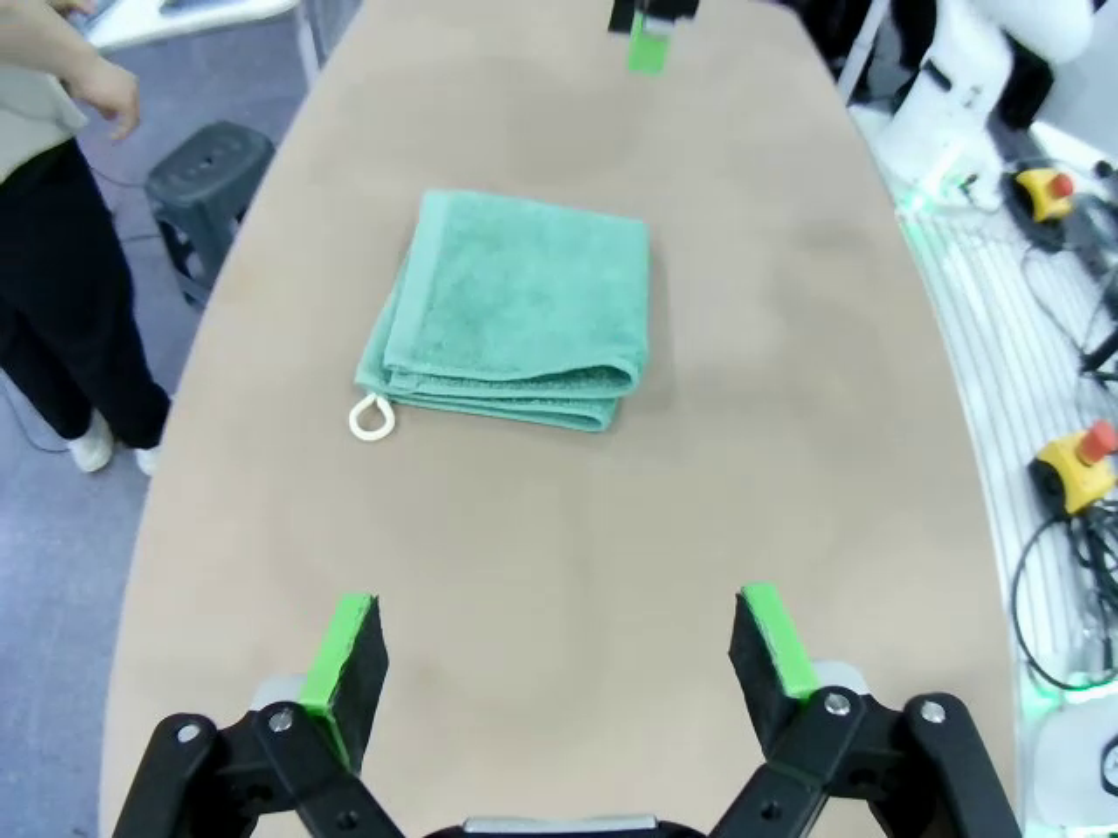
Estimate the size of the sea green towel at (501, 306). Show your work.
Real span ≈ 18.0 cm
Edges: (394, 291), (648, 328)
Span in pixels = √((648 - 394)² + (328 - 291)²) = 257 px
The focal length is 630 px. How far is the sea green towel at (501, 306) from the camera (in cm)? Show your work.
Depth = focal length · real span / span in pixels = 630 · 18.0 / 257 = 44.1 cm
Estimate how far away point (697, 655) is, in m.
0.343
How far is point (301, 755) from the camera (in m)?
0.083
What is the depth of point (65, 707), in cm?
101.5
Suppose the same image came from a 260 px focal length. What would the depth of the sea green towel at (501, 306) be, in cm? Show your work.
Depth = focal length · real span / span in pixels = 260 · 18.0 / 257 = 18.2 cm
